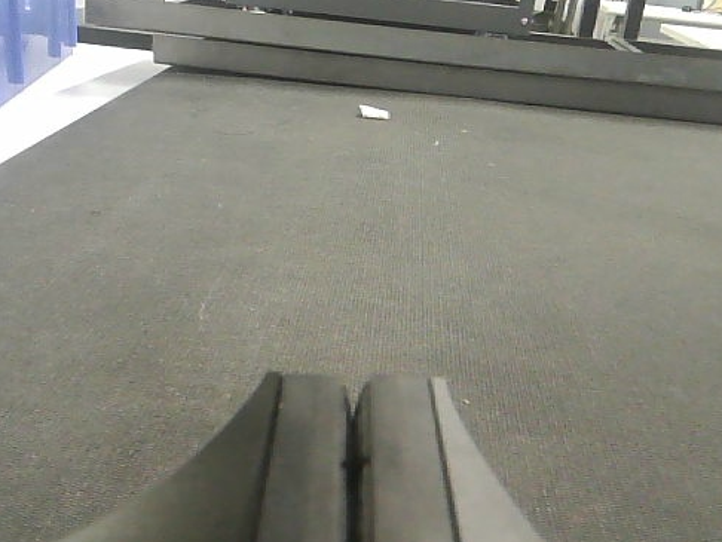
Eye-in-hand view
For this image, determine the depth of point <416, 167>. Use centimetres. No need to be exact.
70 centimetres
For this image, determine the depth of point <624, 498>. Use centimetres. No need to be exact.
31 centimetres
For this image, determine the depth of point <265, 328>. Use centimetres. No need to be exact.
40 centimetres
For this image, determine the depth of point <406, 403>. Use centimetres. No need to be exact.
10 centimetres
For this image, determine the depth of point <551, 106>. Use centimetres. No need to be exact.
98 centimetres
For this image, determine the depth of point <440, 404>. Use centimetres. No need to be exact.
11 centimetres
